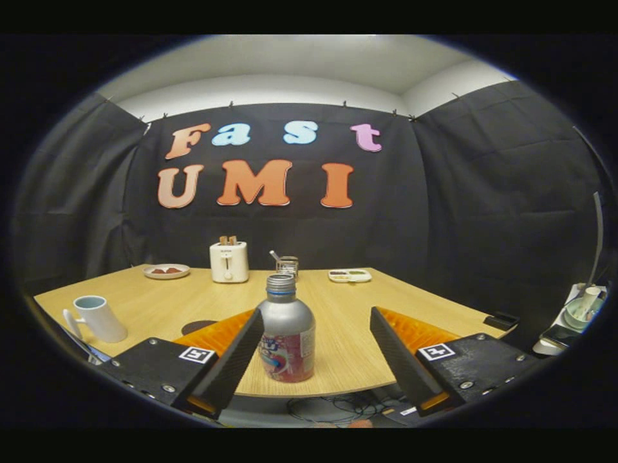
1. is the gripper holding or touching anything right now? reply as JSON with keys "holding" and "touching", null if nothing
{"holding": null, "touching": null}
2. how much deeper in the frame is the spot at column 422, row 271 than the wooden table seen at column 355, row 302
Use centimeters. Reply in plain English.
The spot at column 422, row 271 sits 54.9 cm further back.
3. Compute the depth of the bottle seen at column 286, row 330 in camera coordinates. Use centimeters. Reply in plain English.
Roughly 22.6 cm from the viewpoint.
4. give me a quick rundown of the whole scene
Fisheye view over a light wooden table, with two open gripper jaws at the bottom and a silver metal bottle with a colourful label standing between them. A pale mug is on the left, and a dish, a white toaster, a glass with something sticking out of it and a small white tray are toward the back. Black curtains surround the table, with colourful letters spelling "Fast UMI" on the back one.
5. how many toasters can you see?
There is one toaster, a white one near the back of the table.
